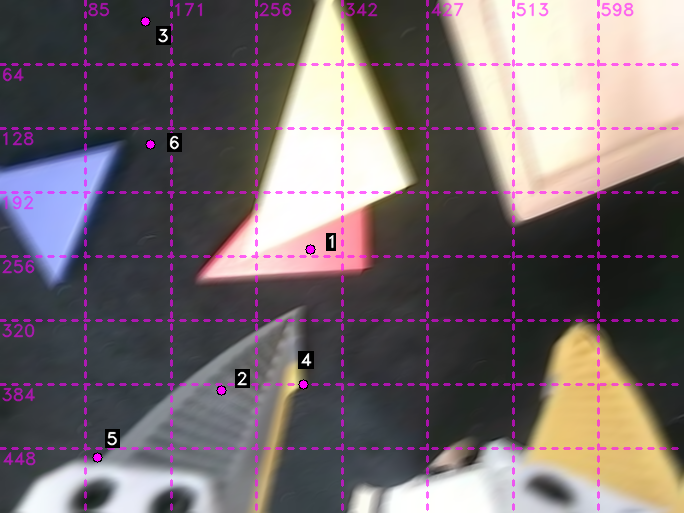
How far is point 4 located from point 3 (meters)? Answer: around 0.165 metres
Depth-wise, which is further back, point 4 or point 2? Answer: point 4
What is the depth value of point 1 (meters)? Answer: around 0.187 metres
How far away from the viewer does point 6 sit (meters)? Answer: around 0.174 metres
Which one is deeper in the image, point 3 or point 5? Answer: point 5
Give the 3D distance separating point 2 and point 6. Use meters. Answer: around 0.110 metres
